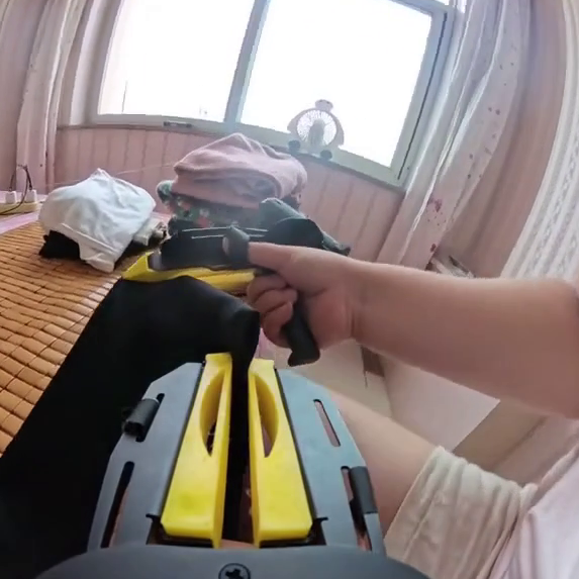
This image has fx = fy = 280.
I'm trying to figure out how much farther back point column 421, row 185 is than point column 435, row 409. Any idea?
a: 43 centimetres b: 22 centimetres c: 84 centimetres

a: 43 centimetres

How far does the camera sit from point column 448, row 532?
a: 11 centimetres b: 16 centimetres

b: 16 centimetres

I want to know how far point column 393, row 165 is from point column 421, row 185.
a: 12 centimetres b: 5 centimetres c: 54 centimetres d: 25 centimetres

d: 25 centimetres

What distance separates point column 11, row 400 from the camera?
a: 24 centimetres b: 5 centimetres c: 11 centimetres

a: 24 centimetres

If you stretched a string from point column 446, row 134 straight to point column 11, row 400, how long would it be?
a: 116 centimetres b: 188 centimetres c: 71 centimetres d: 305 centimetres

b: 188 centimetres

